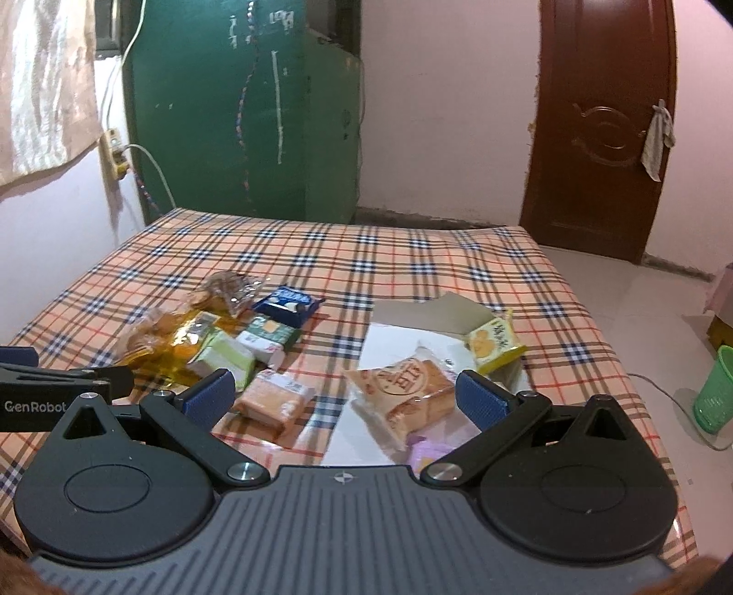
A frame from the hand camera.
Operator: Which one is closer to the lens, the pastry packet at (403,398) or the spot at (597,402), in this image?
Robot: spot at (597,402)
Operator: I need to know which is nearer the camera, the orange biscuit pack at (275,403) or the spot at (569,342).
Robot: orange biscuit pack at (275,403)
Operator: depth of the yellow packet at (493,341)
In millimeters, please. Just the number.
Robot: 338
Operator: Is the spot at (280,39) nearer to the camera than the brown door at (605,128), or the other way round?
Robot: spot at (280,39)
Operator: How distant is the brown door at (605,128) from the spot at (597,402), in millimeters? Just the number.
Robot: 1887
